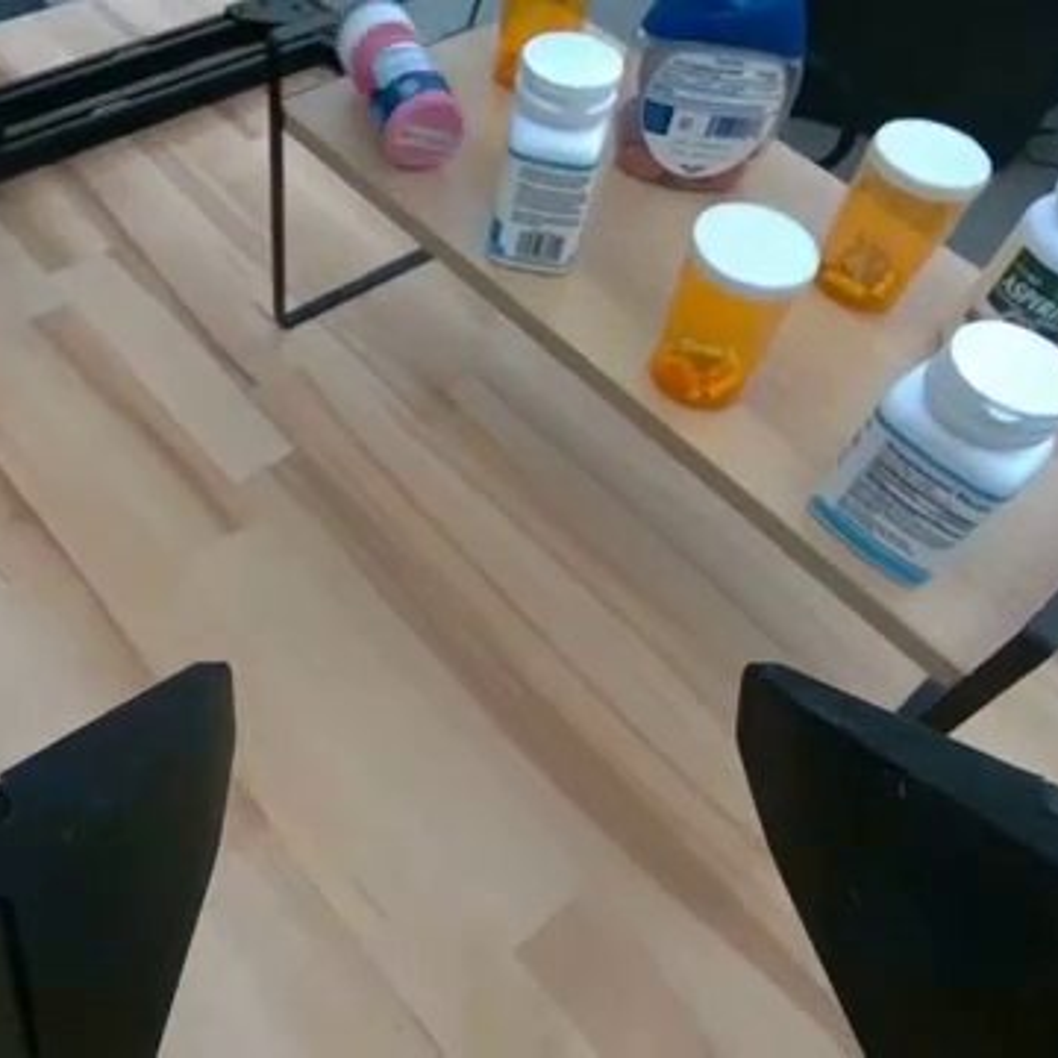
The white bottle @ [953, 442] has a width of 47 millimetres.
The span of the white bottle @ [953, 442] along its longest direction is 87 millimetres.
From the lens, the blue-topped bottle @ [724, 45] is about 396 millimetres away.
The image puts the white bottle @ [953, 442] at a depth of 289 millimetres.
